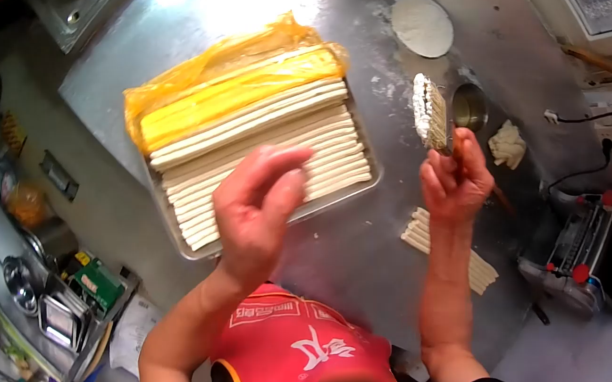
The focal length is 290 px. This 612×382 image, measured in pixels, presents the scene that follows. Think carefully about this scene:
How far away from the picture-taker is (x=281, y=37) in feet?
1.909

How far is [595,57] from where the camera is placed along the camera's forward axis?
373 mm

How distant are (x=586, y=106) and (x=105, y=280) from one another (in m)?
1.872

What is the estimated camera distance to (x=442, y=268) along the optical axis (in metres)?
0.359

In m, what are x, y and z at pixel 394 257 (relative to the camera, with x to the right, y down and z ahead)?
(0.224, 0.176, 0.712)

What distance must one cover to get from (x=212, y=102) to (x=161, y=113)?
116 millimetres

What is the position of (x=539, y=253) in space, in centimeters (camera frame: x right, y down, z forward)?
(87.5, 26.7, 82.3)

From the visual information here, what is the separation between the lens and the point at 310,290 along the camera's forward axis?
27.44 inches

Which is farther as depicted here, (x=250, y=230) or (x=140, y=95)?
(x=140, y=95)

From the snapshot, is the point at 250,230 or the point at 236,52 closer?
the point at 250,230

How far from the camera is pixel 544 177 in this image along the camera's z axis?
31.17 inches

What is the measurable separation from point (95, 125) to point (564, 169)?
55.33 inches

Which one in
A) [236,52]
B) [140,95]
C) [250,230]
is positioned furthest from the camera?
[236,52]

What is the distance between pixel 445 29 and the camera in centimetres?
58.1

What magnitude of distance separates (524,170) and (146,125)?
1156mm

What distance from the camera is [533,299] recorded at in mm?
868

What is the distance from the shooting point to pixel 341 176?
25.07 inches

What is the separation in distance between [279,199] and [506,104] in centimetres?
86.6

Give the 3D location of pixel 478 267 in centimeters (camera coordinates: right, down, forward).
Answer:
(53.0, 25.5, 76.9)

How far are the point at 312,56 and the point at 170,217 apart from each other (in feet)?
1.495

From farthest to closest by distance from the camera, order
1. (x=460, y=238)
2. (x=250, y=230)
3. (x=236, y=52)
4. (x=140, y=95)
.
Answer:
(x=236, y=52)
(x=140, y=95)
(x=460, y=238)
(x=250, y=230)

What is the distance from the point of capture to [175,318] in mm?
282

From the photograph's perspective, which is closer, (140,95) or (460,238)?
(460,238)
